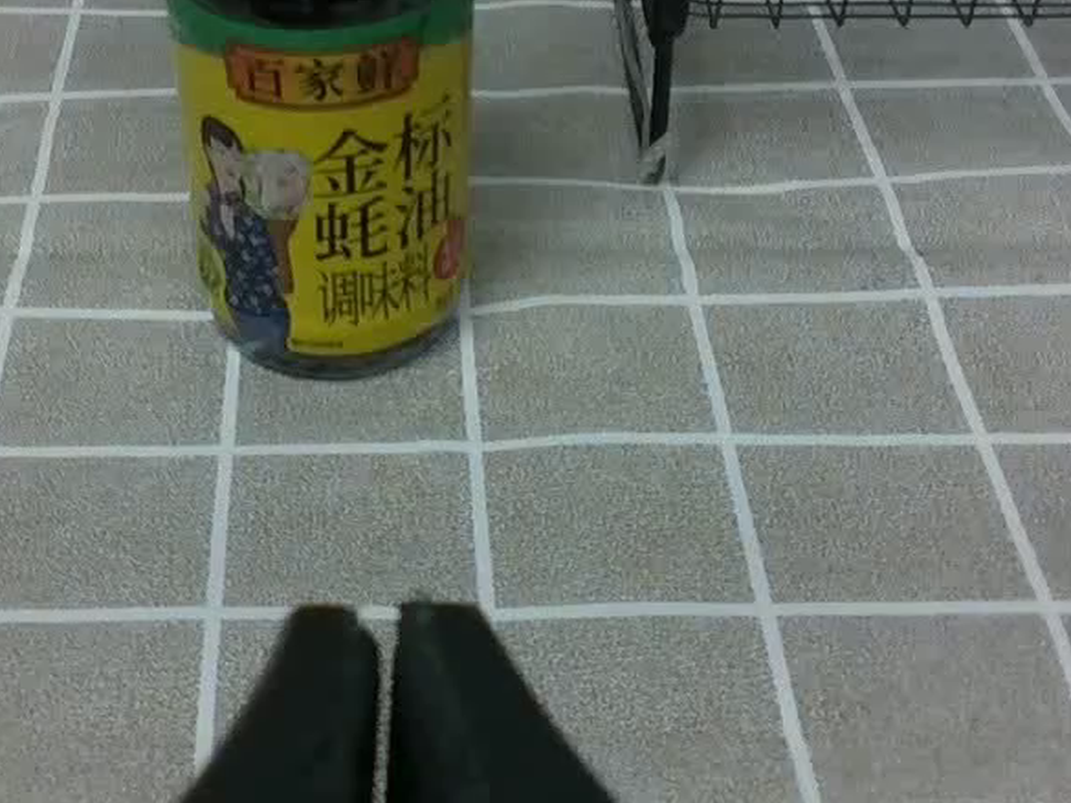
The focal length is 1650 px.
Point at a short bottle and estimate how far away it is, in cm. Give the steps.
Location: (321, 55)
Edges: (167, 6), (474, 6)
Span in pixels = 474 − 167 = 307 px
Real span ≈ 5.4 cm
Distance = focal length × real span ÷ span in pixels = 1650 × 5.4 ÷ 307 = 29.0 cm
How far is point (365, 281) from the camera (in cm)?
31.8
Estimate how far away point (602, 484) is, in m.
0.314
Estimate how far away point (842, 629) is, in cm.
28.9
